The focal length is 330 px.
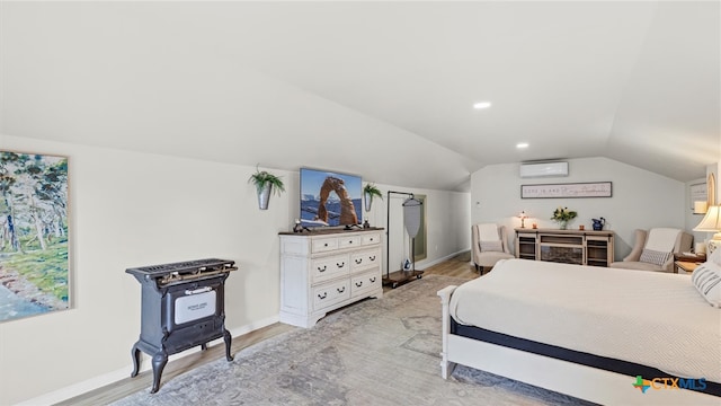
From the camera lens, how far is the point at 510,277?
3.20 meters

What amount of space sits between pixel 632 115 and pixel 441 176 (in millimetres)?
4031

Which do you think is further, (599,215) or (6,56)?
(599,215)

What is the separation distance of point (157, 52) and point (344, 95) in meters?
1.46

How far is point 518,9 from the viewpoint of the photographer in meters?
1.61

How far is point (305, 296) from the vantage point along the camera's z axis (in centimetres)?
390

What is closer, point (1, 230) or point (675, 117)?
point (1, 230)

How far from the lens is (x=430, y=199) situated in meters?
7.84

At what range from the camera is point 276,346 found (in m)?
3.34

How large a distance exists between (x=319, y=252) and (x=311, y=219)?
526mm

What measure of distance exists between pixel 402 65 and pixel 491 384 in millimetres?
2553

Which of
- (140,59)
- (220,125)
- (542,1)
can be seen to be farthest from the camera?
(220,125)

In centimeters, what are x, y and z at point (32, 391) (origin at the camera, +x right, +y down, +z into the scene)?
(-230, 132, 230)

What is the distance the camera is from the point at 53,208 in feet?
7.89

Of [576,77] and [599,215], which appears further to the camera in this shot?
[599,215]

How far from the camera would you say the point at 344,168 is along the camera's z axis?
4.91m

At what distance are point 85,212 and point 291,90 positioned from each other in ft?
6.20

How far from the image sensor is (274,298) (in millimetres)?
4086

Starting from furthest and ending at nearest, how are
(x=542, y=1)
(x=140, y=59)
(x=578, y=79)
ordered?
(x=578, y=79)
(x=140, y=59)
(x=542, y=1)

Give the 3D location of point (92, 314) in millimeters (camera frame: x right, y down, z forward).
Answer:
(-2130, 883, 2617)

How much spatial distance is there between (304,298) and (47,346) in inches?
87.1

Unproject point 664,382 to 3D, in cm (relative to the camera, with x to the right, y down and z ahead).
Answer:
(186, 110, 201)

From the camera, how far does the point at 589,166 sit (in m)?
6.37
